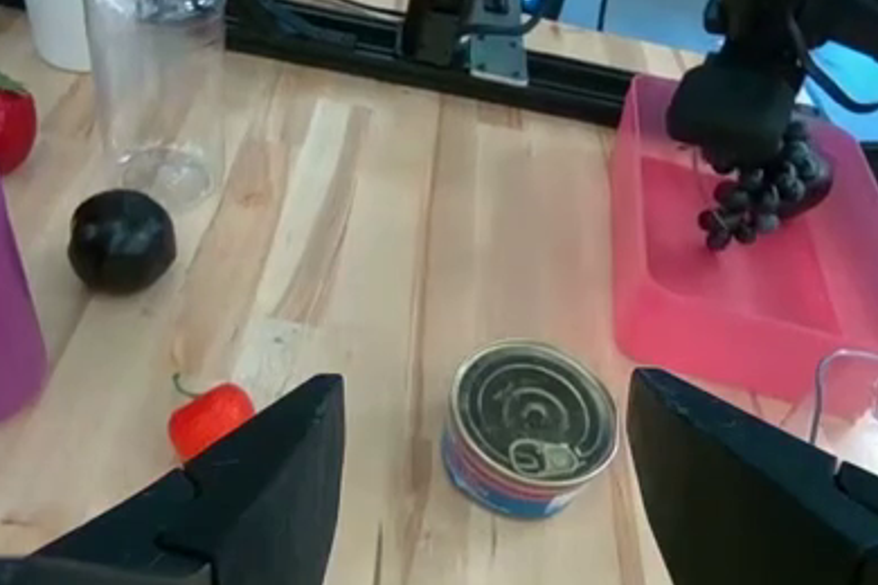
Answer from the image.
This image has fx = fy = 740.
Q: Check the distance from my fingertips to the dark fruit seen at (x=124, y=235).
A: 33.4 cm.
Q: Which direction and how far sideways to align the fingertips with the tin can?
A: 3.6 cm to the right.
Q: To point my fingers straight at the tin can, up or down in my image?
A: Down.
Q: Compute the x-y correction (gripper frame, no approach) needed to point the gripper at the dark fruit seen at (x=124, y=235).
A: 17.5 cm to the left, 5.5 cm down.
